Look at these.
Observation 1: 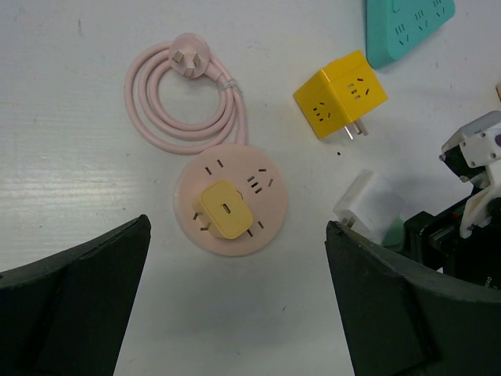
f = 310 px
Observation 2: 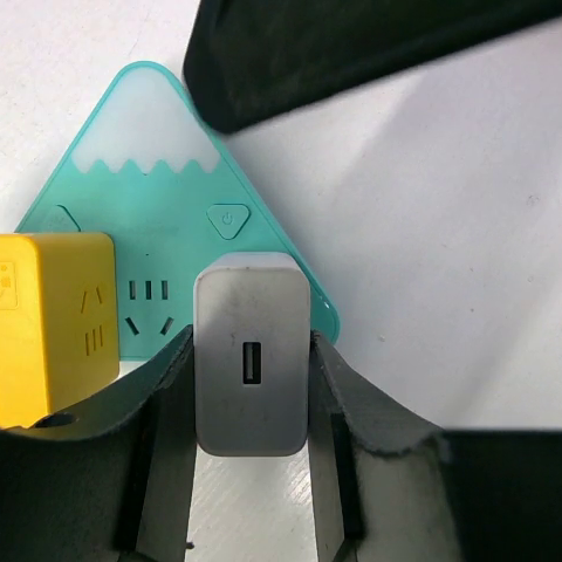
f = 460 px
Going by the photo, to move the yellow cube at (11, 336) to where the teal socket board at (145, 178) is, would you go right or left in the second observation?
Right

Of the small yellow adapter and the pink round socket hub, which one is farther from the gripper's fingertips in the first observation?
The pink round socket hub

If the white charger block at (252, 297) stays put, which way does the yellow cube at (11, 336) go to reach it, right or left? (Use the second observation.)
Right

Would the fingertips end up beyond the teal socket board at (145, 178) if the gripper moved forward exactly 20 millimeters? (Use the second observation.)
No

